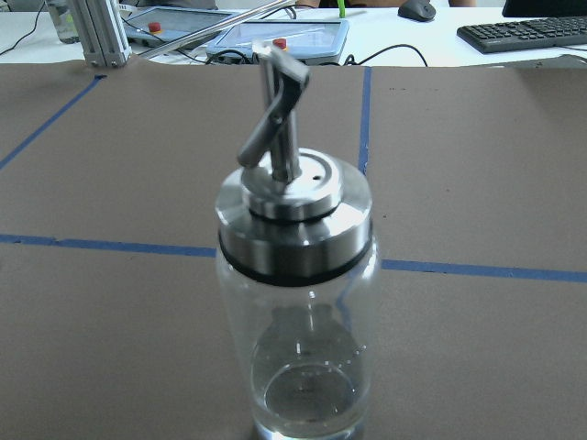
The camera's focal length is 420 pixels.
Pixel (557,402) or pixel (305,182), farther from camera?
pixel (557,402)
Pixel (561,323) or pixel (400,168), farther from camera?
pixel (400,168)
Pixel (308,268) or pixel (427,310), farther from camera?
pixel (427,310)
